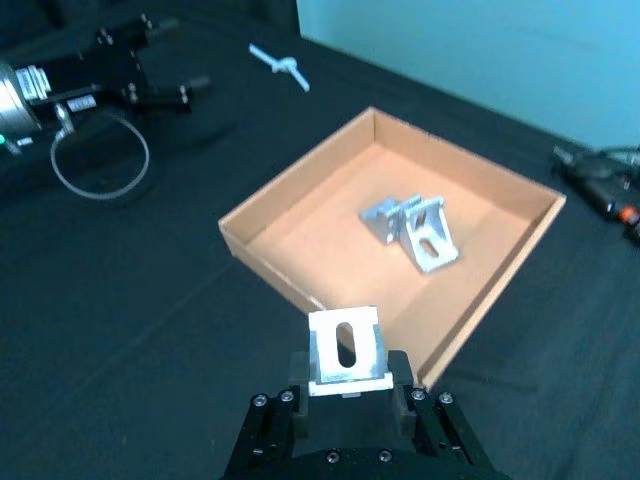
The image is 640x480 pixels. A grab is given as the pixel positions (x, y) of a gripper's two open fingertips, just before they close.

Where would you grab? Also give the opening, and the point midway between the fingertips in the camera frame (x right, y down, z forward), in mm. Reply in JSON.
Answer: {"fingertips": [[471, 284], [510, 308]], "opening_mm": 33, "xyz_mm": [131, 42, 299]}

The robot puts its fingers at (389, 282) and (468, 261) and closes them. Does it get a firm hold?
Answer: No

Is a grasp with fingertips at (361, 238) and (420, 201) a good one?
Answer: Yes

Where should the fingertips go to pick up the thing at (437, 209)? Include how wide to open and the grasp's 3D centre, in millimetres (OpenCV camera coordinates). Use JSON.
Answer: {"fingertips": [[373, 240], [448, 219]], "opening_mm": 69, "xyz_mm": [78, -9, 335]}

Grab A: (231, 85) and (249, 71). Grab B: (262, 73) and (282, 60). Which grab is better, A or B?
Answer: B

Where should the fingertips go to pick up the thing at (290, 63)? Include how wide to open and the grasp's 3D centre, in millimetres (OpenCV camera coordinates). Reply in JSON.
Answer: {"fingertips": [[250, 73], [272, 54]], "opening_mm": 54, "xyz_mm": [-78, -241, 536]}

